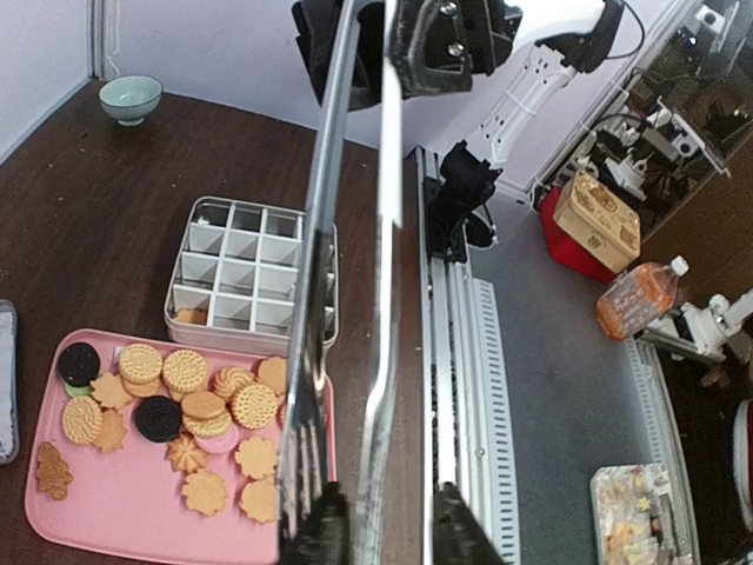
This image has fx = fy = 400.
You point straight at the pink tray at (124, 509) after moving 24 cm left and 20 cm down.
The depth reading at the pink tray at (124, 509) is 27 cm.
